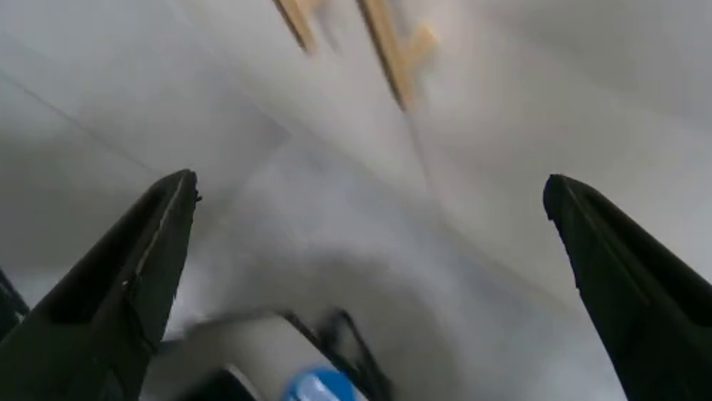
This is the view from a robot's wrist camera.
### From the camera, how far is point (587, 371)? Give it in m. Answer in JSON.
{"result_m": 0.663}

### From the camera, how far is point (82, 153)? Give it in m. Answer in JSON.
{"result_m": 0.659}

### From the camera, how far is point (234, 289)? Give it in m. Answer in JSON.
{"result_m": 0.866}

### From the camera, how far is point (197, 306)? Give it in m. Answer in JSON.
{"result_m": 0.882}

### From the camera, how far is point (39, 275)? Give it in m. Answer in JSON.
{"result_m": 0.716}

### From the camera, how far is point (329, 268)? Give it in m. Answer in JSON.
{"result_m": 0.822}

